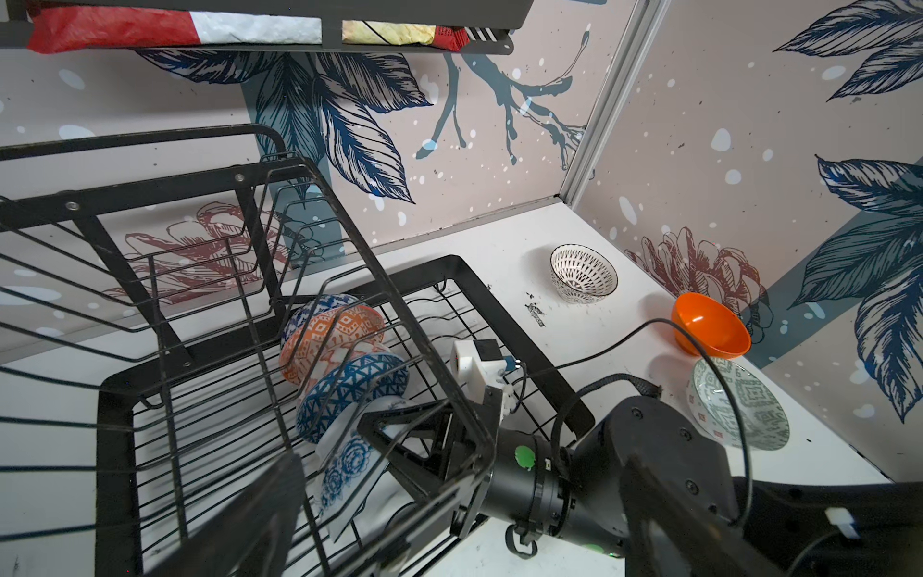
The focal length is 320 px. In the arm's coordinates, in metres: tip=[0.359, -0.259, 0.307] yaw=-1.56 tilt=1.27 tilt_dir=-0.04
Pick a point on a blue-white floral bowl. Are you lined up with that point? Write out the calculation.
Blue-white floral bowl: at (360, 371)
Spot straight below the gripper: (435, 518)
Offset right in the picture ≈ -0.061 m
Offset up in the picture ≈ 0.130 m
Picture right, in the arm's axes = (cos(yaw), sin(yaw)) = (cos(-1.56), sin(-1.56)) = (0.011, -1.000)
Picture up, in the arm's axes = (-sin(yaw), cos(yaw)) = (1.000, 0.011)
Move = offset right · picture right + offset up · picture up = -0.061 · (0.011, -1.000) + 0.130 · (1.000, 0.011) = (0.129, 0.062) m
New position = tip + move = (0.359, -0.259) + (0.129, 0.062) = (0.488, -0.197) m
Length of the move = √(0.129² + 0.062²) = 0.143 m
Lined up (within 0.02 m)? 0.143 ≥ 0.02, so no
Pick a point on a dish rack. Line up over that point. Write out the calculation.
Dish rack: at (139, 473)
Spot straight below the gripper: (435, 518)
Offset right in the picture ≈ -0.257 m
Offset up in the picture ≈ 0.074 m
Picture right, in the arm's axes = (cos(yaw), sin(yaw)) = (cos(-1.56), sin(-1.56)) = (0.011, -1.000)
Picture up, in the arm's axes = (-sin(yaw), cos(yaw)) = (1.000, 0.011)
Move = offset right · picture right + offset up · picture up = -0.257 · (0.011, -1.000) + 0.074 · (1.000, 0.011) = (0.071, 0.258) m
New position = tip + move = (0.359, -0.259) + (0.071, 0.258) = (0.430, -0.001) m
Length of the move = √(0.071² + 0.258²) = 0.268 m
Lined up before moving (within 0.02 m)? 0.268 ≥ 0.02, so no
